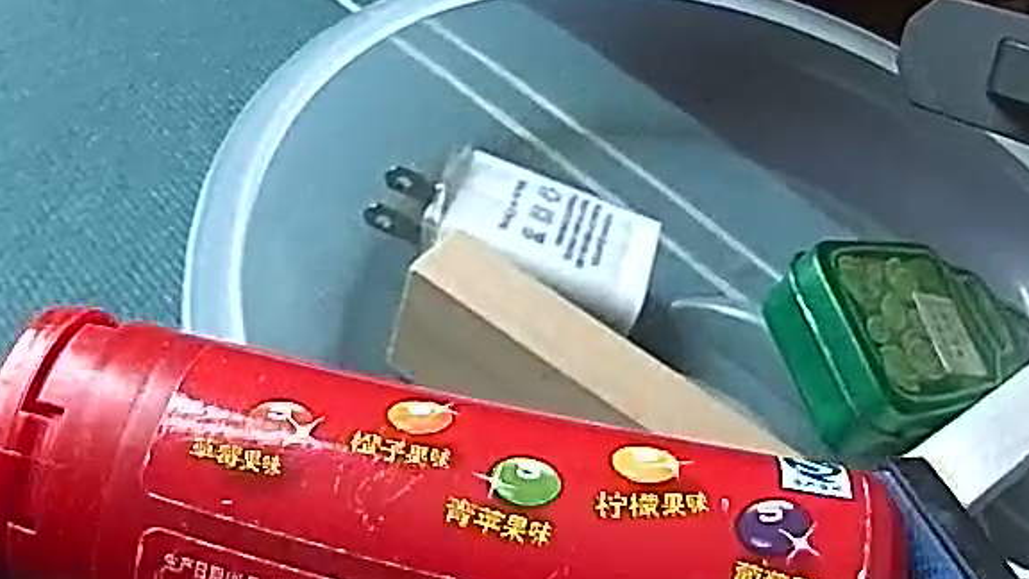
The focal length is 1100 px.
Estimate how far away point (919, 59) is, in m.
0.163
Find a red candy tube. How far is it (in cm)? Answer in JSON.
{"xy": [435, 576], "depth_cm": 9.3}
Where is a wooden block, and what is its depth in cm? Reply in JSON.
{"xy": [540, 351], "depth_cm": 18.1}
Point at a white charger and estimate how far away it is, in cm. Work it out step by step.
Location: (560, 220)
Endpoints: (391, 170), (649, 280)
Apparent size = √((649 − 391)² + (280 − 170)²) = 280 px
Actual size ≈ 5.9 cm
Distance from the camera = focal length × actual size ÷ apparent size = 1100 × 5.9 ÷ 280 = 23.2 cm
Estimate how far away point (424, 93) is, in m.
0.256
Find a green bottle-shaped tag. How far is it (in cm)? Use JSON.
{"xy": [899, 345], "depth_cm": 19.8}
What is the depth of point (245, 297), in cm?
17.4
